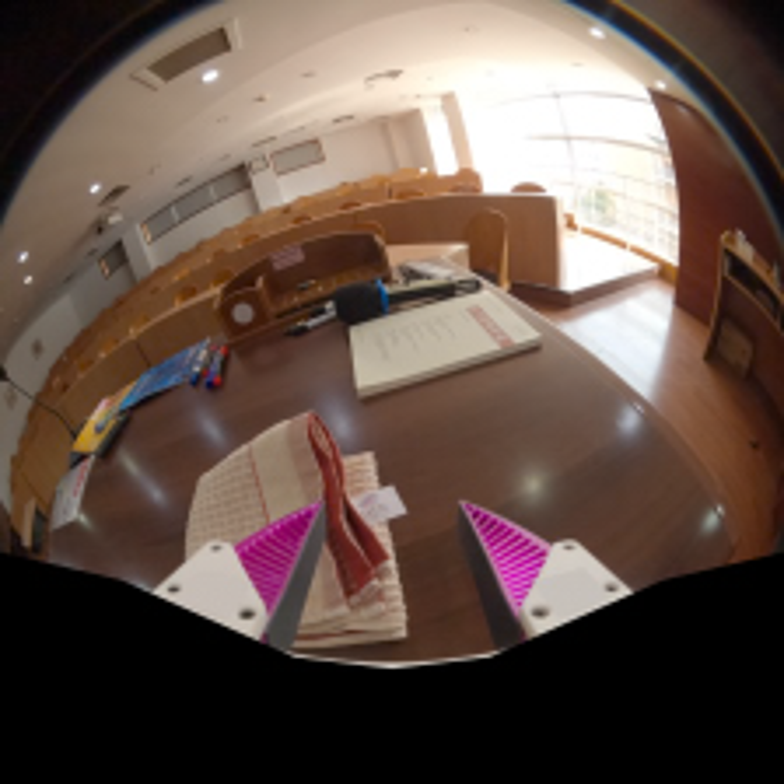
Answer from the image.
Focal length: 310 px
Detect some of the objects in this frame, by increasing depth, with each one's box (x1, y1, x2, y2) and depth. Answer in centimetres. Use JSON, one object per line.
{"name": "beige checkered towel", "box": [186, 413, 406, 648], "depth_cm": 17.2}
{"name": "white paperback book", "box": [350, 290, 542, 399], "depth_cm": 42.5}
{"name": "black microphone", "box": [332, 276, 483, 326], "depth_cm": 51.3}
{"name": "blue booklet", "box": [119, 340, 210, 413], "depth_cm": 61.9}
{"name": "wooden chair", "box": [466, 210, 511, 290], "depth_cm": 173.1}
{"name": "wooden chair", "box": [210, 270, 234, 287], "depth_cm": 262.5}

